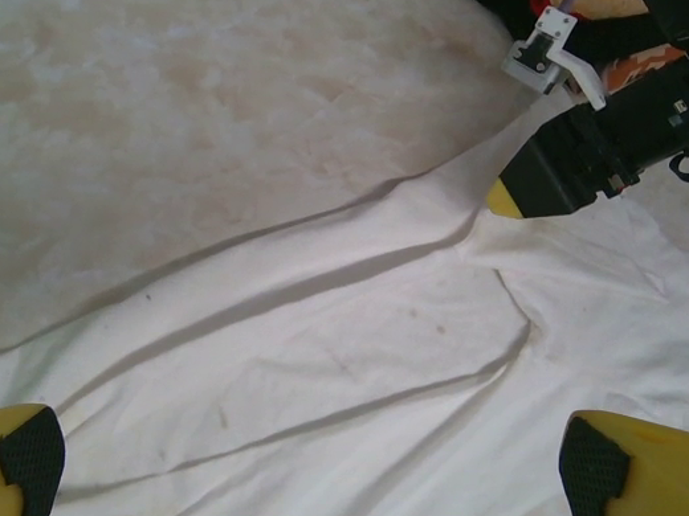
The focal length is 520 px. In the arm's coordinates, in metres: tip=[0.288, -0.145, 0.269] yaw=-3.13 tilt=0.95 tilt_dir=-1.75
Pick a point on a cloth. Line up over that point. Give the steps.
Cloth: at (358, 381)
Going straight down, the gripper lands at: (202, 484)
Error right in the image ≈ 0.101 m
Error up in the image ≈ 0.067 m
Image right, in the arm's axes = (cos(yaw), sin(yaw)) = (cos(-3.13), sin(-3.13)) = (-1.000, -0.012)
Image up, in the arm's axes = (-sin(yaw), cos(yaw)) = (0.012, -1.000)
Move = error right × image right + error up × image up = 0.101 × (-1.000, -0.012) + 0.067 × (0.012, -1.000) = (-0.100, -0.068) m
Target = tip + move = (0.288, -0.145) + (-0.100, -0.068) = (0.188, -0.213) m
Distance to move = √((-0.100)² + (-0.068)²) = 0.121 m
Lined up already (within 0.02 m)? 0.121 ≥ 0.02, so no
